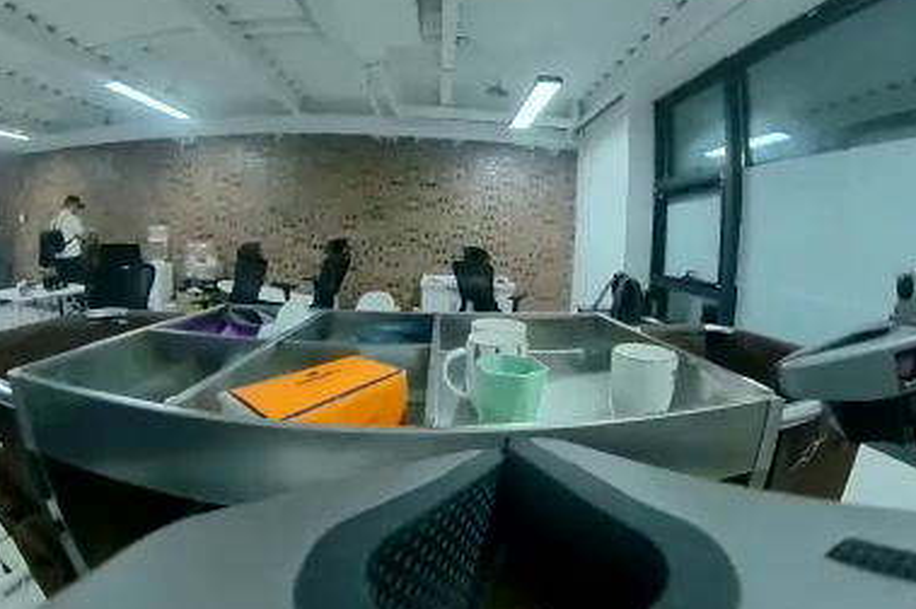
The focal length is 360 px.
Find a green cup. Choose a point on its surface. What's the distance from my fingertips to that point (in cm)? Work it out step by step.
Where the fingertips would meet: pixel (525, 436), depth ≈ 11.0 cm
Green cup: pixel (508, 390), depth ≈ 33.4 cm
Ahead = object depth - fingertip depth = 33.4 - 11.0 = 22.4 cm
Right of the fingertips ≈ -0.1 cm
Down from the fingertips ≈ 6.2 cm
Straight-line distance = sqrt(ahead^2 + right^2 + down^2) = sqrt(22.4^2 + (-0.1)^2 + 6.2^2) = 23.2 cm
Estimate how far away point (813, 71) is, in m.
1.622
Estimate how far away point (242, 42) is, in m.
2.290
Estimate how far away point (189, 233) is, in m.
3.424
